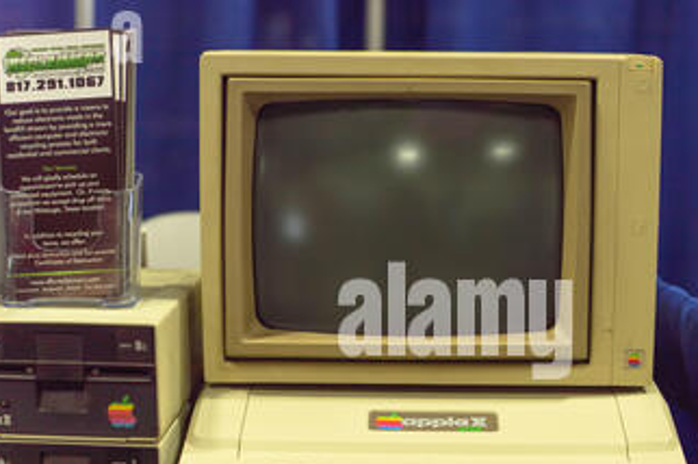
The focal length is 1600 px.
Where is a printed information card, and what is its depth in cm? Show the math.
Pixel: (66, 159)
Edges: (63, 295), (66, 33)
Span in the image = √((66 - 63)² + (295 - 33)²) = 262 px
Physical span ≈ 20.4 cm
Distance from the camera = focal length · physical span / span in the image = 1600 · 20.4 / 262 = 124.6 cm
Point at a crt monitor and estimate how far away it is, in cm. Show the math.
Pixel: (428, 217)
Edges: (202, 217), (653, 217)
Span in the image = 653 - 202 = 451 px
Physical span ≈ 36.6 cm
Distance from the camera = focal length · physical span / span in the image = 1600 · 36.6 / 451 = 129.8 cm
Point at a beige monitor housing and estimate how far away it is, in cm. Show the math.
Pixel: (586, 222)
Edges: (204, 213), (655, 204)
Span in the image = √((655 - 204)² + (213 - 204)²) = 451 px
Physical span ≈ 36.3 cm
Distance from the camera = focal length · physical span / span in the image = 1600 · 36.3 / 451 = 128.8 cm
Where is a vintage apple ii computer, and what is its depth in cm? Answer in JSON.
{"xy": [432, 326], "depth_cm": 131.6}
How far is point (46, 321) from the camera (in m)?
1.229
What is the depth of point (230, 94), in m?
1.272
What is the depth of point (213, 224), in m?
1.290
